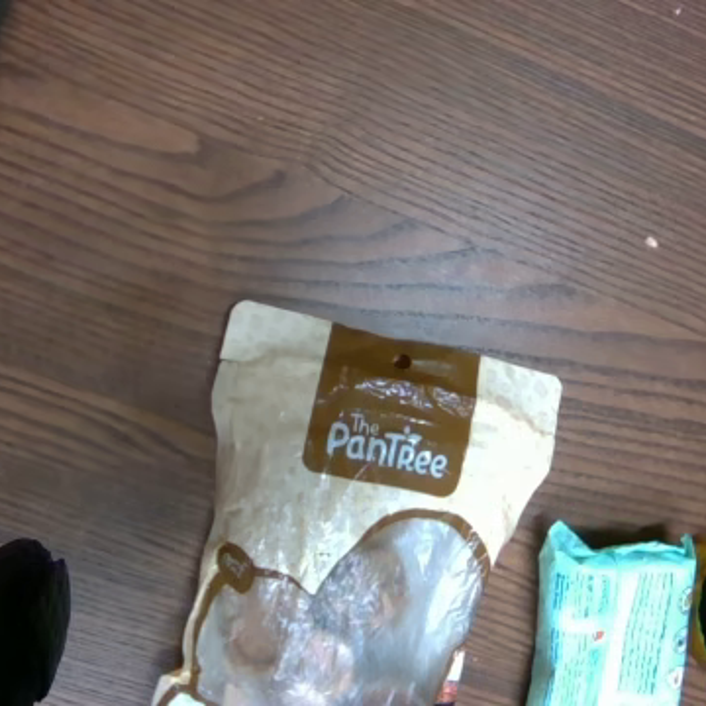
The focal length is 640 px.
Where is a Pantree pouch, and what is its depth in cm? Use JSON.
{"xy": [387, 434], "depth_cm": 27.0}
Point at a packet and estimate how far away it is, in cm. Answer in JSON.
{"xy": [618, 591], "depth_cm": 28.9}
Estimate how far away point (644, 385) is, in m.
0.315
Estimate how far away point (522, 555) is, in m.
0.313
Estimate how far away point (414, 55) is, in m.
0.291
